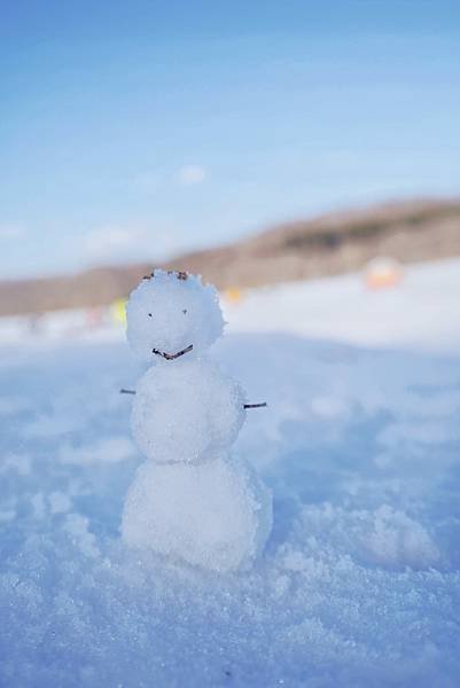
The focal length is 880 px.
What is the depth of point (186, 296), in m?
0.608
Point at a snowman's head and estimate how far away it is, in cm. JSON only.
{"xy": [172, 315], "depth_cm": 60.0}
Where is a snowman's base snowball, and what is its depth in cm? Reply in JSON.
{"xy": [199, 513], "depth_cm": 60.8}
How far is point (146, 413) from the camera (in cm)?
60.9
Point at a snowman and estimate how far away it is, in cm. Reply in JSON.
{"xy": [188, 435], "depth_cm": 59.8}
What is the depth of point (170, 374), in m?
0.617
